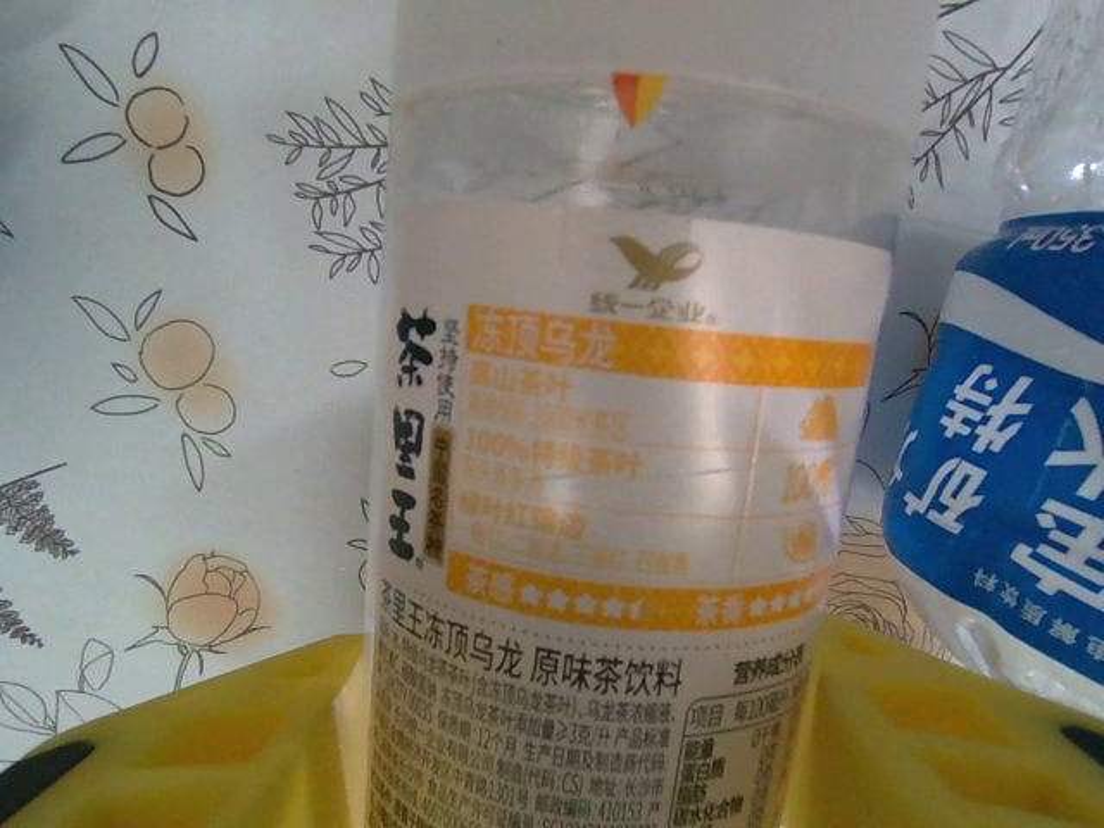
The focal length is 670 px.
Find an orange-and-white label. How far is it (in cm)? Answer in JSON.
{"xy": [627, 395], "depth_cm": 6.0}
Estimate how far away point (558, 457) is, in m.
0.061
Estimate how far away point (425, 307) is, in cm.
6.5
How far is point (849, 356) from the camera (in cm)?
6.7
